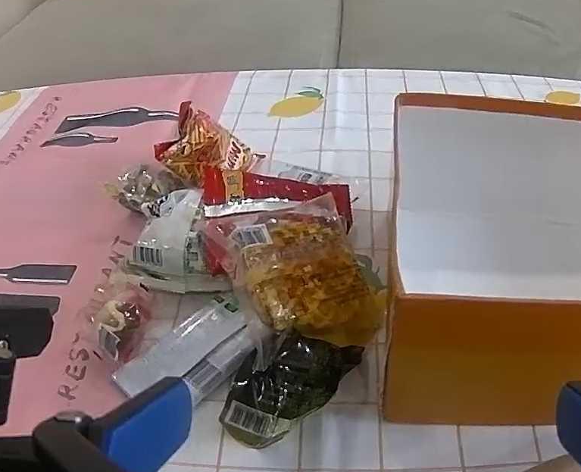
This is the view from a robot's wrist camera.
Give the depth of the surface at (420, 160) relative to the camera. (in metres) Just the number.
0.458
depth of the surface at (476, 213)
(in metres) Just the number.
0.484
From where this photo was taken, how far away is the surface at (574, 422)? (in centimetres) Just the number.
11.2
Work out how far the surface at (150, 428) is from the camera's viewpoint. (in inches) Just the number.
4.4
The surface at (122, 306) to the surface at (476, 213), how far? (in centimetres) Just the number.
30.7
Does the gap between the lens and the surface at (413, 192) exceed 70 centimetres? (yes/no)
No.
